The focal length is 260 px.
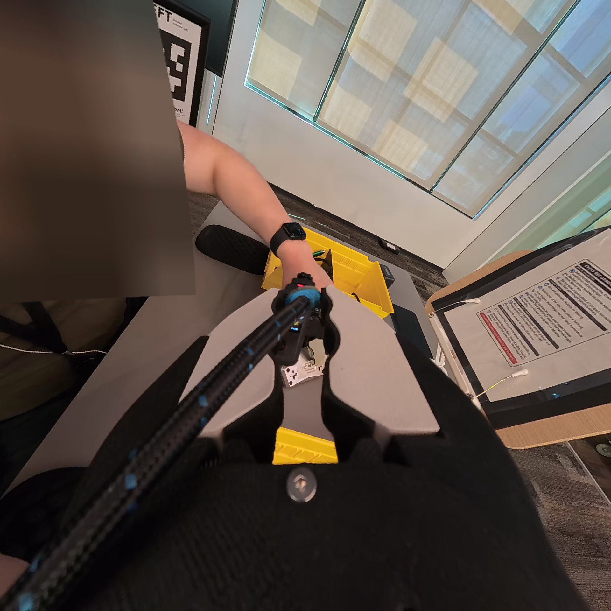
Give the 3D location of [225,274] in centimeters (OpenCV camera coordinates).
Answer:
(-17.9, -6.9, 57.2)

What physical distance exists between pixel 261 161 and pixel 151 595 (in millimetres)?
3189

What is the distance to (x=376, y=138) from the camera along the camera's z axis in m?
2.66

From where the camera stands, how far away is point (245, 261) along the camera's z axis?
60.9 cm

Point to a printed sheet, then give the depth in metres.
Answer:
(529, 330), 0.429 metres

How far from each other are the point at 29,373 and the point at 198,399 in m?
0.45

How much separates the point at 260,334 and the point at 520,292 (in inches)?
22.24

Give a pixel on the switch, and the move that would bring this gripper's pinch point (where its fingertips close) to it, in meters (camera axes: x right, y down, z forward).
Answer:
(299, 372), offset (-0.010, 0.127, 0.317)

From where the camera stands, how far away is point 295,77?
2343 mm

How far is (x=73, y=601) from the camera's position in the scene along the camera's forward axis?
0.04 metres

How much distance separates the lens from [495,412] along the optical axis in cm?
39.8

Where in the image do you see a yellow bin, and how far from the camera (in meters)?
(357,281), 0.764 meters

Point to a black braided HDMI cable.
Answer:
(231, 363)

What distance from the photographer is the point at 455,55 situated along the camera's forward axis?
7.387ft

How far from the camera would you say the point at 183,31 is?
0.72 meters

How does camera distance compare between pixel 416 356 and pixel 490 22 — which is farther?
pixel 490 22

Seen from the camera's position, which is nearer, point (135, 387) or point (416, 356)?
point (416, 356)

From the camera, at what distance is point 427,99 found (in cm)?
245.5

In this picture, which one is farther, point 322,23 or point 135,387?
point 322,23

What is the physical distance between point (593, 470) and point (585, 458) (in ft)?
0.30

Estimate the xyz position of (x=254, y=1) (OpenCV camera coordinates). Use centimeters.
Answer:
(-40.5, -239.8, 202.2)
